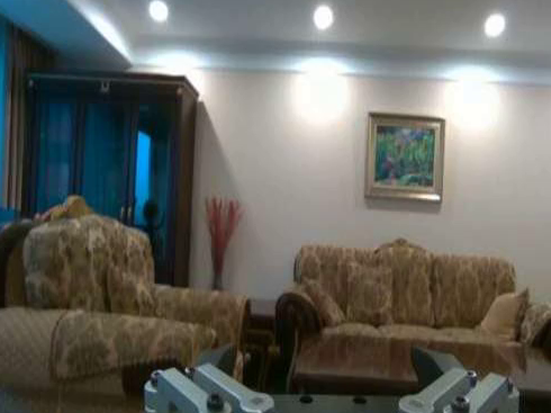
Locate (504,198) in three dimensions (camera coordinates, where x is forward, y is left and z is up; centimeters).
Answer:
(350.2, -231.5, 6.5)

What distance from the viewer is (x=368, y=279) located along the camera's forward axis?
3.19 m

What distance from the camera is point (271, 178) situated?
3.81 meters

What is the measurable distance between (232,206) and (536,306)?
2.79m

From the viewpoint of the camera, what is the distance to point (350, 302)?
317.8 centimetres

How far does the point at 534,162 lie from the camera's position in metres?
3.49

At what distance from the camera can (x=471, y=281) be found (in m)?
3.18

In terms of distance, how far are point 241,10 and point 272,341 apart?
2240 millimetres

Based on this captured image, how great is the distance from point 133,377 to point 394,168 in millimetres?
2967

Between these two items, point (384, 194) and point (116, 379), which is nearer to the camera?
point (116, 379)

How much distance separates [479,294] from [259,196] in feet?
7.31

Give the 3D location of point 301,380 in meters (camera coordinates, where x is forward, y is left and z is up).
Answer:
(1.628, -0.122, -0.593)

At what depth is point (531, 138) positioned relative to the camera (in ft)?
11.51

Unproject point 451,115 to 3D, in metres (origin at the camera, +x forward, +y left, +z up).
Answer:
(3.630, -1.805, 0.704)

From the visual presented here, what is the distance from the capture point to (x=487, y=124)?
357.7 cm

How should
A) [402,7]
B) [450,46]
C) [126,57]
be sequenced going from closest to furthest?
[402,7]
[450,46]
[126,57]

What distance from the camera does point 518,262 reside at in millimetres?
3436

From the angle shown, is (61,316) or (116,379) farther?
(61,316)

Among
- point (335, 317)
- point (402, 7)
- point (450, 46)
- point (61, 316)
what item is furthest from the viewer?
point (450, 46)

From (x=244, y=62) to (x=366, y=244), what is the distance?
6.254 ft

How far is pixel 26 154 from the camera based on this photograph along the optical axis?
3.73 m

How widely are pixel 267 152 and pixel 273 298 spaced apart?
1.13 m

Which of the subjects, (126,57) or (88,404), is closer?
(88,404)
